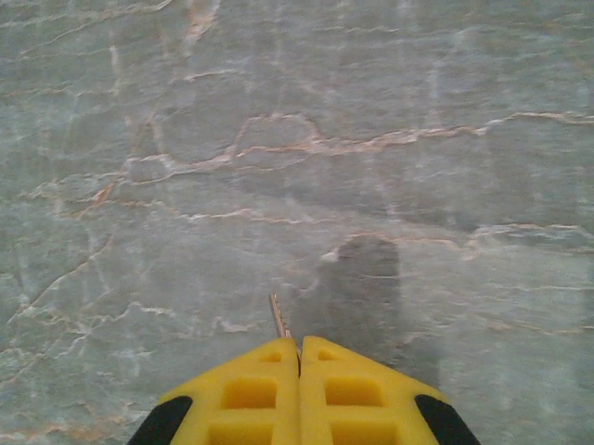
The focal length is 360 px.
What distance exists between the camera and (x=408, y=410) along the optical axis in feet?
0.198

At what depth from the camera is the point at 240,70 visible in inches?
5.71

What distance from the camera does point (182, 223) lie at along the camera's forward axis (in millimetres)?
139

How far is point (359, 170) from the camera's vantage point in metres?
0.132

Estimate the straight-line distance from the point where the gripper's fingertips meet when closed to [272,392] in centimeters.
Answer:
2.2

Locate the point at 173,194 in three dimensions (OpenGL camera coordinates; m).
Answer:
(-0.050, 0.010, -0.142)

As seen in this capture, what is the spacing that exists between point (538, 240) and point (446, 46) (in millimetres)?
77

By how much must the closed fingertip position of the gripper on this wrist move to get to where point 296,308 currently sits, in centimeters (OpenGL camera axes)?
(-0.2, 0.4, -3.5)

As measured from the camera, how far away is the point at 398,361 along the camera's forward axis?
0.121 m

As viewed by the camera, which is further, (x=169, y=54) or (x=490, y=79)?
(x=169, y=54)

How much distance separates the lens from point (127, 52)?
6.07 inches

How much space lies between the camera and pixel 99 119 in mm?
151

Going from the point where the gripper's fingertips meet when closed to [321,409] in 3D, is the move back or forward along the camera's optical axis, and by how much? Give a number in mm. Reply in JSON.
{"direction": "back", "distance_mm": 32}

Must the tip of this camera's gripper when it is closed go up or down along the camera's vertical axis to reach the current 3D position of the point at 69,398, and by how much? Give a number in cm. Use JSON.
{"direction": "down", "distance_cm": 3.3}

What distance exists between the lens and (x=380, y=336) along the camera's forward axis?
12.3 cm

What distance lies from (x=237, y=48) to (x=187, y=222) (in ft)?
0.240

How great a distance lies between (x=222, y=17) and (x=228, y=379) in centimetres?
14.1

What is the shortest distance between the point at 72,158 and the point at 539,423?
0.196 metres

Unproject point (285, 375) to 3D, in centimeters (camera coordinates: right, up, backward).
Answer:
(-0.3, -3.1, -7.2)

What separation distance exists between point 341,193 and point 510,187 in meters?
0.058

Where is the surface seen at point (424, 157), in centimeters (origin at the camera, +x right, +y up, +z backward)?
(4.4, 2.2, -12.9)

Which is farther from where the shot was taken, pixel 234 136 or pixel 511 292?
pixel 234 136

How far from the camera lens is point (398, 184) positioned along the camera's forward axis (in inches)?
5.09

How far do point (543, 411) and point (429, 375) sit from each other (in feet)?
0.116

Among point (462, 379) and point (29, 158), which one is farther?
point (29, 158)
